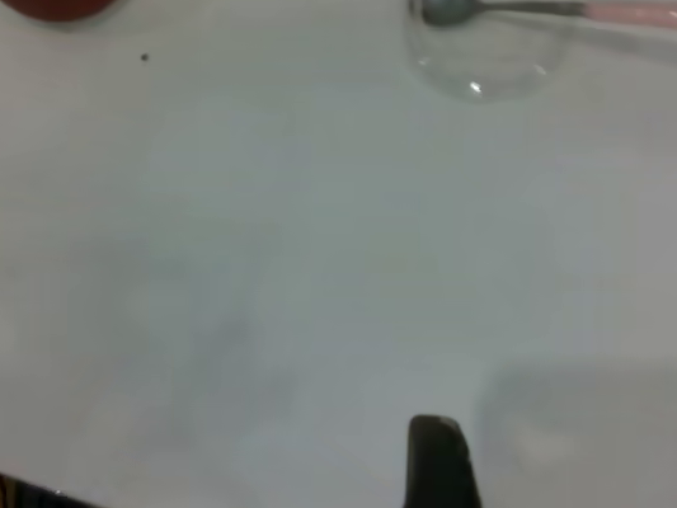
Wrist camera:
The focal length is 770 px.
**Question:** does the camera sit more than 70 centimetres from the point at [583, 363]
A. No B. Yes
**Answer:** A

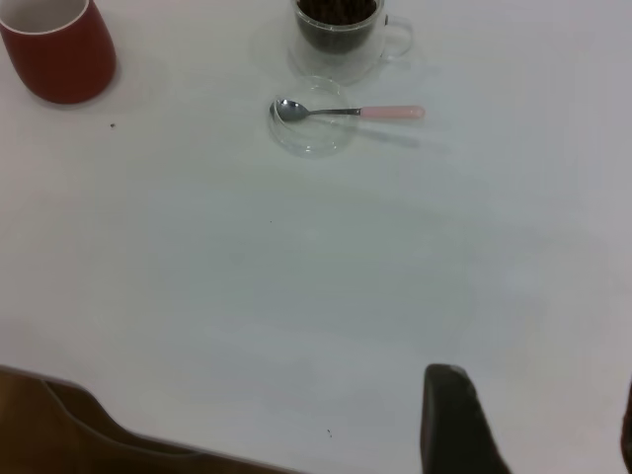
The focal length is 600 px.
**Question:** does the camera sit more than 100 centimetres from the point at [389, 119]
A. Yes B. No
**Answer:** B

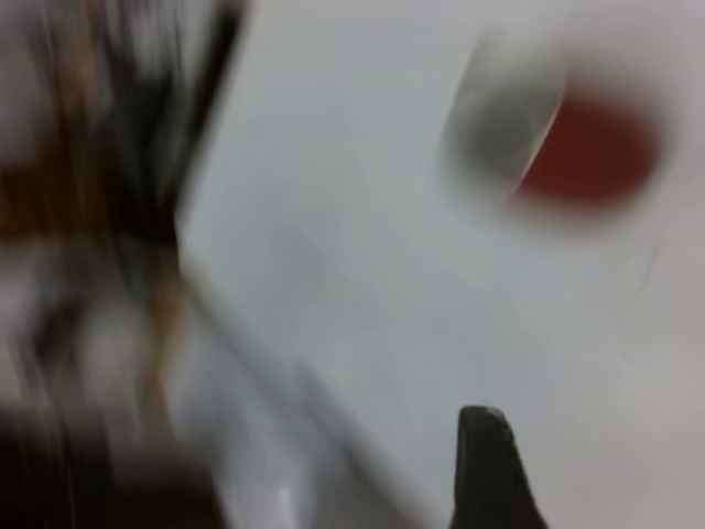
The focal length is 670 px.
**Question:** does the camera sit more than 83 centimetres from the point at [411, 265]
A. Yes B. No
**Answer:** B

